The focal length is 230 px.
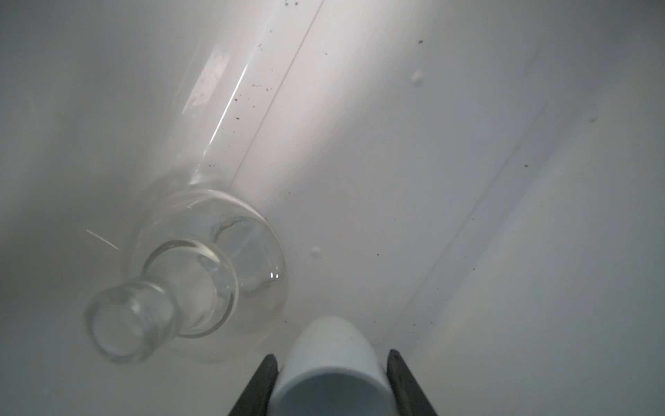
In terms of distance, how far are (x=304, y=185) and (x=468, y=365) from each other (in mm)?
158

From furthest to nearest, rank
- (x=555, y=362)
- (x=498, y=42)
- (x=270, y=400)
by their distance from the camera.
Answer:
1. (x=555, y=362)
2. (x=498, y=42)
3. (x=270, y=400)

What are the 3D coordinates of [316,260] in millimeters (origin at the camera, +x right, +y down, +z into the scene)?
(-8, 22, 152)

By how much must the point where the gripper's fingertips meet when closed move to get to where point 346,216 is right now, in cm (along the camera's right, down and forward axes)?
(1.2, -5.5, 5.3)

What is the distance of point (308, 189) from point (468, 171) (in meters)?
0.10

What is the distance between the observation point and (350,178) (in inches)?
5.68

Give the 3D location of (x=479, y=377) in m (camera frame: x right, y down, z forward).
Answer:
(0.104, 0.098, 0.159)

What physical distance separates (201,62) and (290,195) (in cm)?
8.8

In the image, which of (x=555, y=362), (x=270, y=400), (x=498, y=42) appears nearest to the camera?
(x=270, y=400)

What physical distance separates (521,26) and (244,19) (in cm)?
15.5

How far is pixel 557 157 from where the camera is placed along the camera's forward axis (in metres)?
0.14

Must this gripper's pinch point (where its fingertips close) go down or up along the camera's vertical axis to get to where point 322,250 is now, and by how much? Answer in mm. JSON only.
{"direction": "up", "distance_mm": 35}

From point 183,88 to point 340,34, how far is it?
97 mm

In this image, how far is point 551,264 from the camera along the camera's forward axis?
5.76 inches

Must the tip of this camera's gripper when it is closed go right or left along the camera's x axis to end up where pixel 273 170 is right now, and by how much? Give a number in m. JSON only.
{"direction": "left", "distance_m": 0.033}

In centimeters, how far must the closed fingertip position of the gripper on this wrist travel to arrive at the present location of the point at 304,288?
6.3

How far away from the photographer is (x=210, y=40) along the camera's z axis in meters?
0.13

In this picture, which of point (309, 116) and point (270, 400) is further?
point (309, 116)

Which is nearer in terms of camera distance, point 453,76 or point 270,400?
point 270,400

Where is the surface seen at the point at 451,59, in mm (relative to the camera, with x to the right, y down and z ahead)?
(70, -87, 132)

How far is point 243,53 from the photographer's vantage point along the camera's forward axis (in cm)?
13.5

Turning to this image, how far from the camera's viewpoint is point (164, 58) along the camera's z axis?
0.446ft

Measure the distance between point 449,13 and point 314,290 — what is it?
0.559 ft

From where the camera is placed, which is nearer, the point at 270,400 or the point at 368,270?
the point at 270,400

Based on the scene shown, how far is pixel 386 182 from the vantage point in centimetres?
14.4

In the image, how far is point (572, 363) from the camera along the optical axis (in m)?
0.15

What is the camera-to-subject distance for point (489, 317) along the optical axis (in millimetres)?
153
